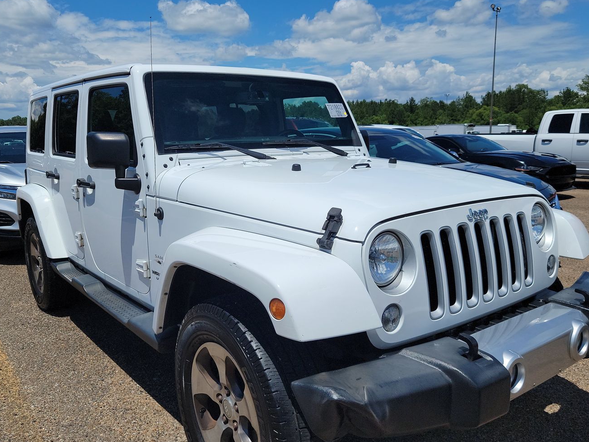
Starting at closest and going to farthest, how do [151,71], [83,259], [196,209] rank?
[196,209] → [151,71] → [83,259]

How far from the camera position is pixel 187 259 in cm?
243

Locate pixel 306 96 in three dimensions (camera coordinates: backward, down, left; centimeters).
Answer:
(-402, -88, -8)

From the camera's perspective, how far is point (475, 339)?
2.17 meters

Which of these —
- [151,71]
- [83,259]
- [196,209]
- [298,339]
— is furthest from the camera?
[83,259]

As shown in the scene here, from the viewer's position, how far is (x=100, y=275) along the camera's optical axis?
12.8ft

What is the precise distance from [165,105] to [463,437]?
246cm

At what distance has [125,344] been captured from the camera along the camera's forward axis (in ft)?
14.3

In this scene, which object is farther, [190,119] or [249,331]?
[190,119]

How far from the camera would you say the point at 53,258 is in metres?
4.37

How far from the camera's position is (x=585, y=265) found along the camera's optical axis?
6.39 m

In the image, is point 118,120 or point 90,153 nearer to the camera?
point 90,153

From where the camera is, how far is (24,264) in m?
7.10

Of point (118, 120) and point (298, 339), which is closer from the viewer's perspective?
point (298, 339)

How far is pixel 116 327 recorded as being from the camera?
4.71 metres

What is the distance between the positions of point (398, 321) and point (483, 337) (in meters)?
0.35

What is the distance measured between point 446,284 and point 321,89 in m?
2.22

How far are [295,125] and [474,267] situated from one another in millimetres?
1810

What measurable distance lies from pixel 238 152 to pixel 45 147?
2.22 meters

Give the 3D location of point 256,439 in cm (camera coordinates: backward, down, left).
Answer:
(-234, 91, 16)

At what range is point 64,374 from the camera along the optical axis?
12.5ft

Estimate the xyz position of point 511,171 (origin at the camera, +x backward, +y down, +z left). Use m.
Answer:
(-8.06, -0.70, -3.03)

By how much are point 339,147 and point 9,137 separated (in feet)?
20.2
